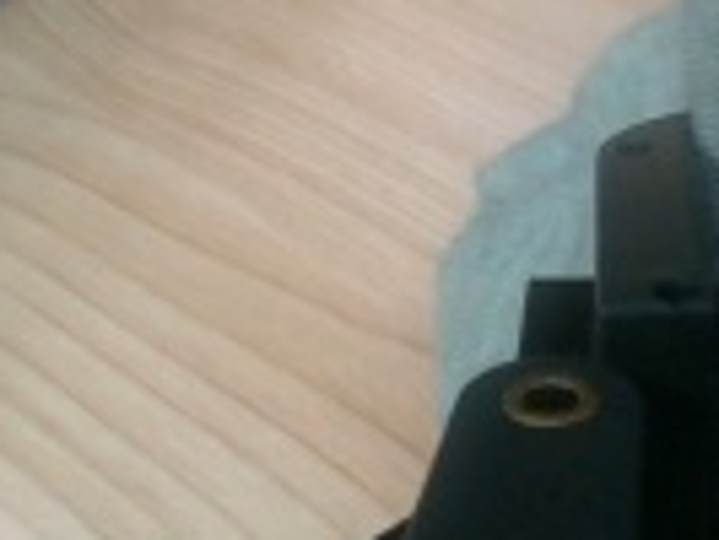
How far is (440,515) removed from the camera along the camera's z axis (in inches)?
2.51

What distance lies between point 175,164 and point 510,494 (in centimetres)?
16.8

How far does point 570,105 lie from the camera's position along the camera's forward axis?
0.203 meters

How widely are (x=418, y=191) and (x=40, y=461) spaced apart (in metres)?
0.074

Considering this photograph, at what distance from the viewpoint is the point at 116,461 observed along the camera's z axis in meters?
0.201

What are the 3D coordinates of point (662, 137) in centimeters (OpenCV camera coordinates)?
(2.7, -1.2, 10.3)

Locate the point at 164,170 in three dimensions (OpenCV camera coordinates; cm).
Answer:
(-3.4, -1.9, 22.4)

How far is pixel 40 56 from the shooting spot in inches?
9.68

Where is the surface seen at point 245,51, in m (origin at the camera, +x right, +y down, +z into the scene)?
(-0.021, -0.042, 0.231)

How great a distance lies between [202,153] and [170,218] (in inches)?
0.53

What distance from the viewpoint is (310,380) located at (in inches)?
7.74

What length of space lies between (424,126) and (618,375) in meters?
0.142

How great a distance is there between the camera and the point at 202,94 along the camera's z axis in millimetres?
230

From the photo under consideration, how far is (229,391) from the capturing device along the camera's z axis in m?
0.200

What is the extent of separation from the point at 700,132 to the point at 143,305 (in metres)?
0.131

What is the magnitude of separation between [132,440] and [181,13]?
3.42 inches

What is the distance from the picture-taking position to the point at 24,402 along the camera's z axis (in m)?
0.212

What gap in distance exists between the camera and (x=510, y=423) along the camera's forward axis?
0.070 meters
